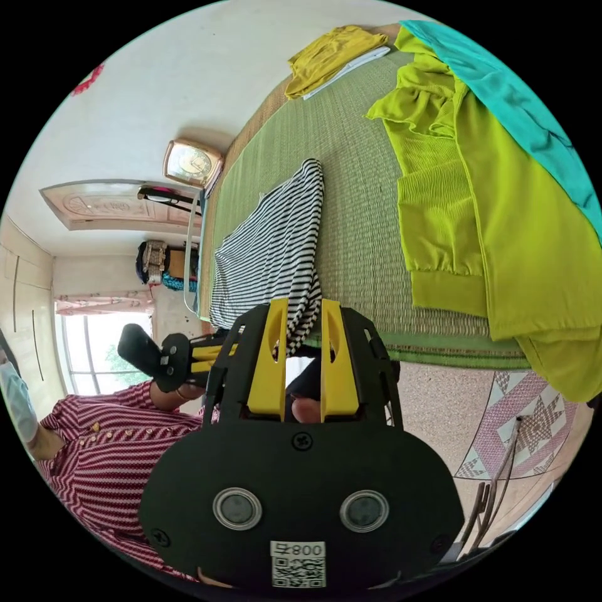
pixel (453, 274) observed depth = 11.2 cm
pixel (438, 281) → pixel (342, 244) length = 12.9 cm
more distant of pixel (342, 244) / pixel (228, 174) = pixel (228, 174)
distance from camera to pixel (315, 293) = 23.6 cm
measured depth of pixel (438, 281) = 12.2 cm
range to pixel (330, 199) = 22.9 cm
